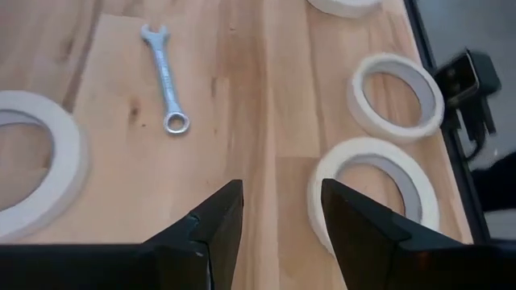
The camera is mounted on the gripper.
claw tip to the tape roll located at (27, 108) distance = 8.5 inches
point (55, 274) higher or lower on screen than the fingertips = lower
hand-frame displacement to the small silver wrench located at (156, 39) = 4.5 inches left, then 2.7 inches up, then 7.2 inches forward
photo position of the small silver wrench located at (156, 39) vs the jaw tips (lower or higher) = higher
